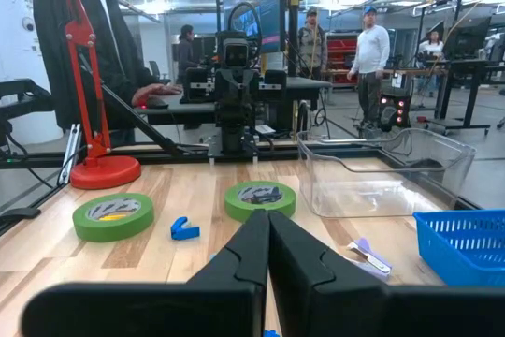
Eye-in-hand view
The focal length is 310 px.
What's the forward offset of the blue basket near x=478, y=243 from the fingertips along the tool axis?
about 9.3 in
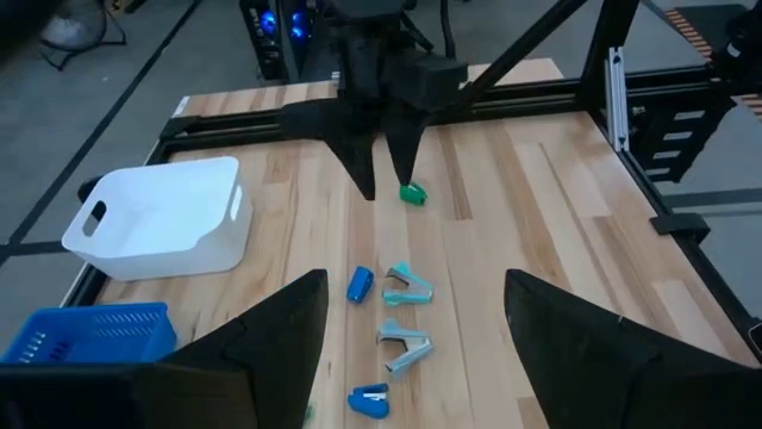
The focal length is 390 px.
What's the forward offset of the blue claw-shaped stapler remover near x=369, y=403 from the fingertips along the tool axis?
about 7.1 in
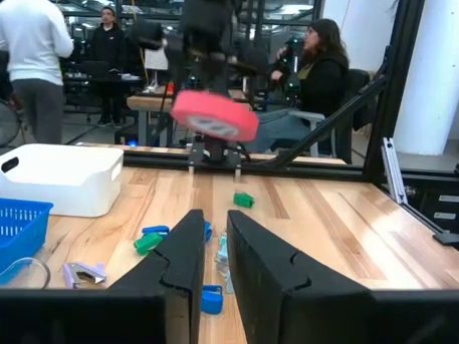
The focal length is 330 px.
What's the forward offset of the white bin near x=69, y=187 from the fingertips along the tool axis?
about 14.3 in
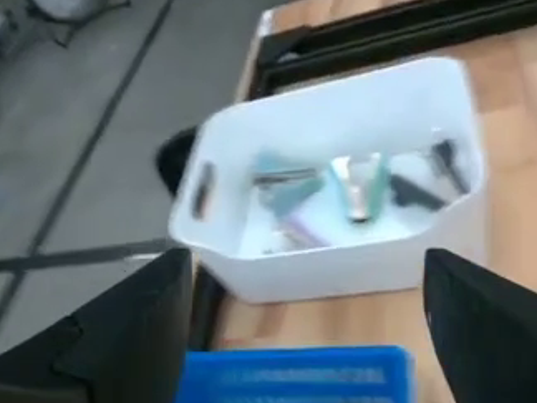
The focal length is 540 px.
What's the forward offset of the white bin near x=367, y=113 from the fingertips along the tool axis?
about 11.8 in
